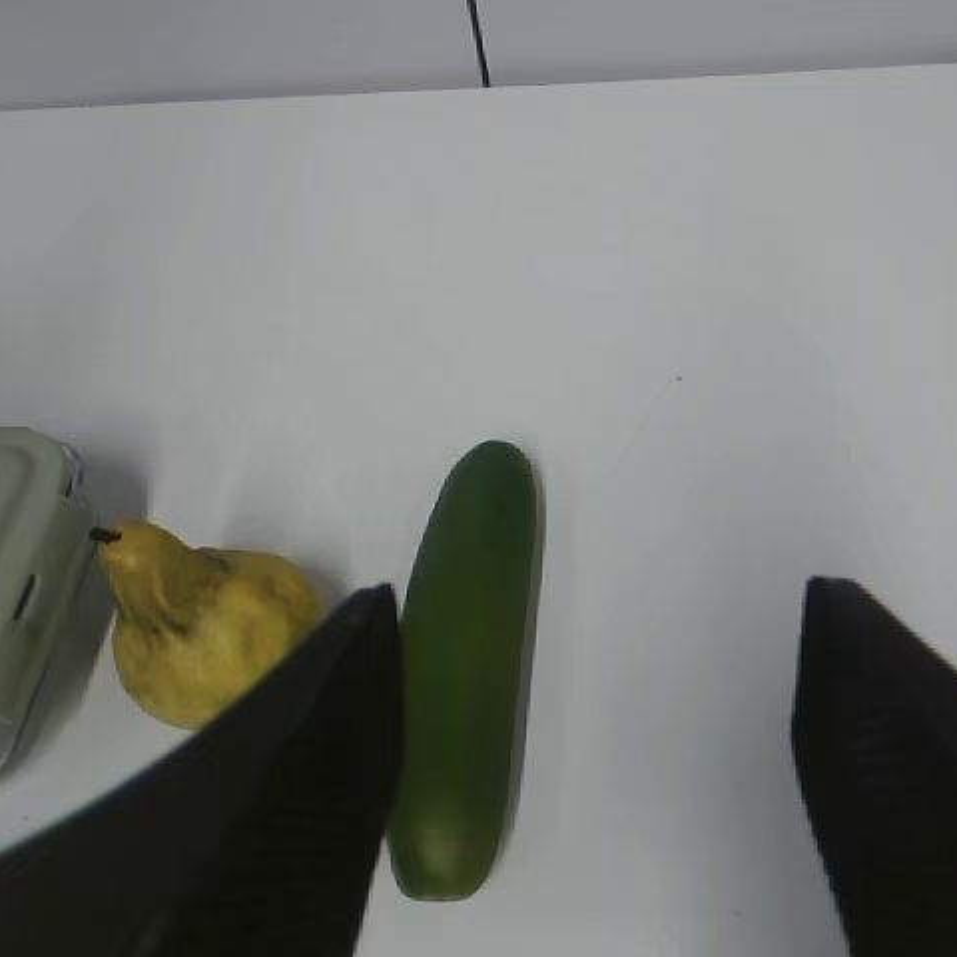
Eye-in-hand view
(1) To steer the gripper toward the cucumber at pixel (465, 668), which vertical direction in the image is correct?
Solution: down
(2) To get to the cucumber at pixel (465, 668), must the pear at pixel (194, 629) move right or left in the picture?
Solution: right
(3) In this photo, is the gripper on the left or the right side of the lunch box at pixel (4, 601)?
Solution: right
